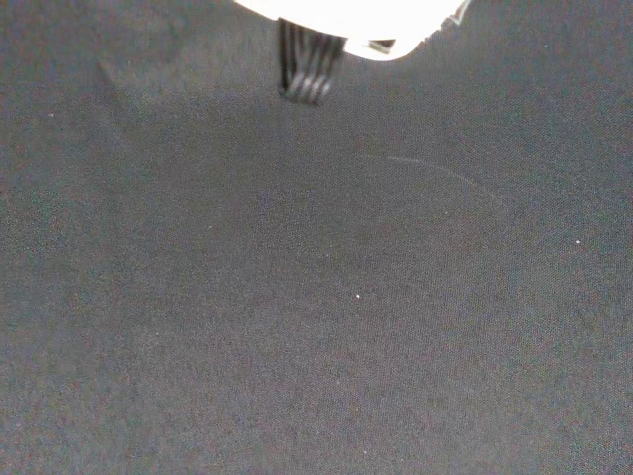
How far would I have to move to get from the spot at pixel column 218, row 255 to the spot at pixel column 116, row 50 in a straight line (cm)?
9.7 centimetres
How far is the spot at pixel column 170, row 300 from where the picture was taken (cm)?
26.5 centimetres
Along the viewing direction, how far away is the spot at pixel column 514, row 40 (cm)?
24.8 centimetres
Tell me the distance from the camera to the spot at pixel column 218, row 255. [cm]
26.3 centimetres
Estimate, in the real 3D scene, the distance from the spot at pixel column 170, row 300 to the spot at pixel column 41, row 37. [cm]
12.5 centimetres
